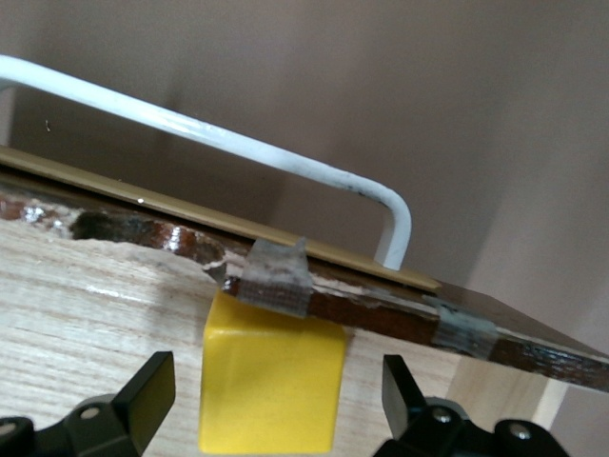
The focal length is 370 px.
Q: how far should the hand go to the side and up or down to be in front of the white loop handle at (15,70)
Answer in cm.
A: Left by 8.4 cm, then up by 11.6 cm
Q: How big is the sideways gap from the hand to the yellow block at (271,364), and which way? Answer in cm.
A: Left by 0.2 cm
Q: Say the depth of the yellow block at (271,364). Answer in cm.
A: Approx. 13.0 cm
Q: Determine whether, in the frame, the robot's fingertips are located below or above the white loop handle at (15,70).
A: Below
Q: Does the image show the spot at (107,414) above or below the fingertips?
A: Below
